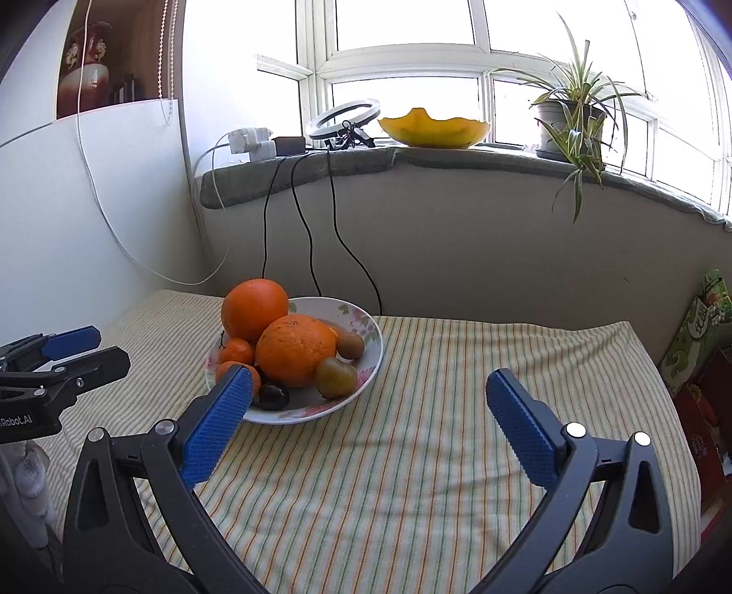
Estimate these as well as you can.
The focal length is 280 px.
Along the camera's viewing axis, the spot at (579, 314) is 428 mm out.
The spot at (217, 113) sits 524 mm from the camera.
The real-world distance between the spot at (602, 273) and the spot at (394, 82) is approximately 1047 mm.
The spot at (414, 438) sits 200 mm from the camera.
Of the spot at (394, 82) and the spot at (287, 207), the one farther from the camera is the spot at (394, 82).
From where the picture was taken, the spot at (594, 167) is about 223 mm away.
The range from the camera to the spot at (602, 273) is 378 mm.
